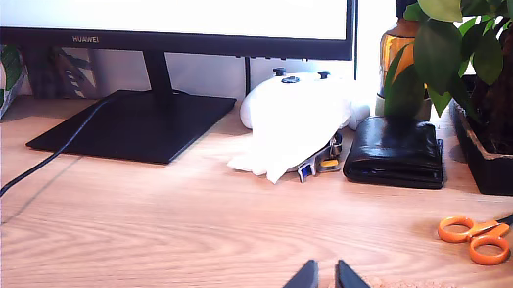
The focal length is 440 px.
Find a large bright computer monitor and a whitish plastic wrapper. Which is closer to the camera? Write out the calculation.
Large bright computer monitor: pixel (270, 0), depth ≈ 39.9 cm
Whitish plastic wrapper: pixel (297, 122), depth ≈ 45.4 cm
Compare the depths: 39.9 < 45.4
Answer: large bright computer monitor
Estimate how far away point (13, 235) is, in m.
0.371
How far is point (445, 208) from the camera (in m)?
0.390
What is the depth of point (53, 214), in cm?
39.7
